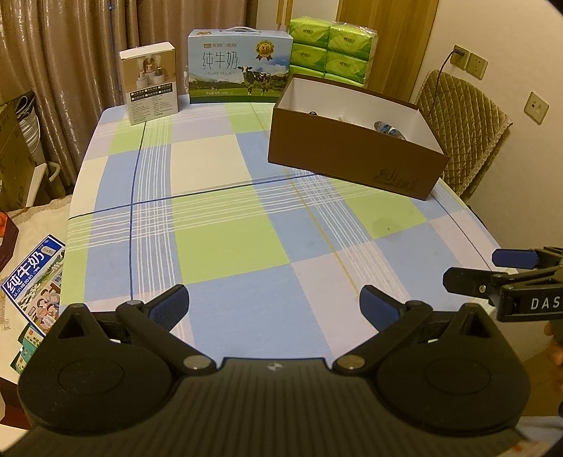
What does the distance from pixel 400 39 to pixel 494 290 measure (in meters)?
1.08

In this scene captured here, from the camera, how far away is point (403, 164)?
0.44 m

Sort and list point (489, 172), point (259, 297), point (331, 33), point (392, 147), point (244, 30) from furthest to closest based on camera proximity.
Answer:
1. point (489, 172)
2. point (331, 33)
3. point (244, 30)
4. point (392, 147)
5. point (259, 297)

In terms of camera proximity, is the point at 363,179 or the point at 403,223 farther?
the point at 363,179

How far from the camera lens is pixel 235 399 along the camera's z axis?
4.7cm

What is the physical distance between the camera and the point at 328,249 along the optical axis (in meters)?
0.38

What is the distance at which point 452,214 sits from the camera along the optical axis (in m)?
0.47

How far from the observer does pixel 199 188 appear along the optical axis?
0.44 m

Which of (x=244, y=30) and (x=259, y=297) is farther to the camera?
(x=244, y=30)

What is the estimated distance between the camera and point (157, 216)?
1.281ft

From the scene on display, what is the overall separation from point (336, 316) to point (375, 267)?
105mm

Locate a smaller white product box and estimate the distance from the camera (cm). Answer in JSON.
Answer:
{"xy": [151, 83], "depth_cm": 51.4}

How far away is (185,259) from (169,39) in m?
1.41

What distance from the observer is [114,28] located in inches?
34.67

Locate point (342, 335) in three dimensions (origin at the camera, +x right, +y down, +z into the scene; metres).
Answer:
(0.083, 0.135, 0.292)

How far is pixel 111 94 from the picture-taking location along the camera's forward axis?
1160mm

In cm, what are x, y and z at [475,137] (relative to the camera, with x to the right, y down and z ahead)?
(74.6, -32.6, 72.9)

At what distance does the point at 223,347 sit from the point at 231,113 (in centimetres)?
56.2

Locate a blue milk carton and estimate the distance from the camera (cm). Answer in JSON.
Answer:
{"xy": [239, 67], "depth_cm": 60.1}
